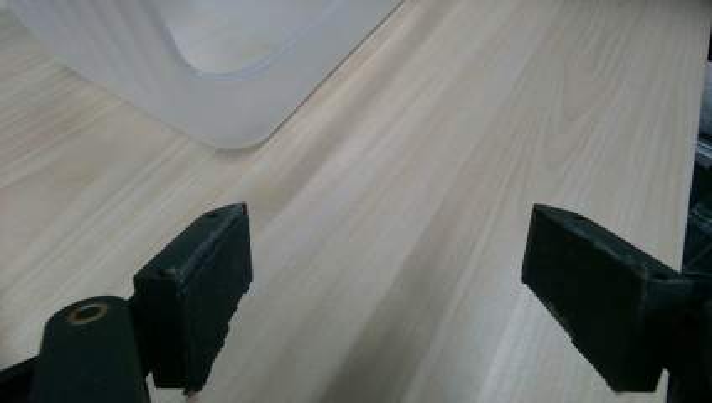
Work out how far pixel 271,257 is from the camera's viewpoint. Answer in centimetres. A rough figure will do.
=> Its depth is about 15 centimetres.
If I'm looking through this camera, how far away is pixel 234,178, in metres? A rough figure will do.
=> That's 0.16 metres.
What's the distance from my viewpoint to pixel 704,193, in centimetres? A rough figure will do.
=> It's about 27 centimetres away.
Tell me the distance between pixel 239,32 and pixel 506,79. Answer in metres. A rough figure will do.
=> Straight line: 0.16 metres.
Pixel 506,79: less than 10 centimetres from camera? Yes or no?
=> no
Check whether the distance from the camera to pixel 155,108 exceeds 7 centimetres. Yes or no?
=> yes
